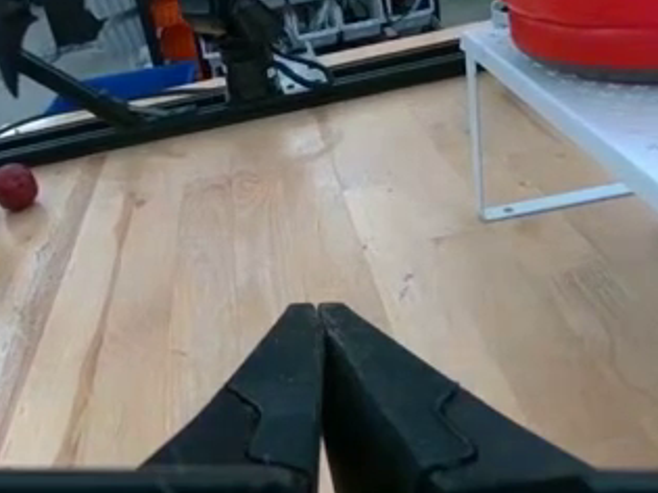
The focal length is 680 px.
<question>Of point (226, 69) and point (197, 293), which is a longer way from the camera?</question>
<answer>point (226, 69)</answer>
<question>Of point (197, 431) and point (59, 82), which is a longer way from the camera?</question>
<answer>point (59, 82)</answer>
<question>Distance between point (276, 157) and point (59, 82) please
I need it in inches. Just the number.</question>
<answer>10.3</answer>
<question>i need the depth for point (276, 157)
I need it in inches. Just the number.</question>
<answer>25.7</answer>
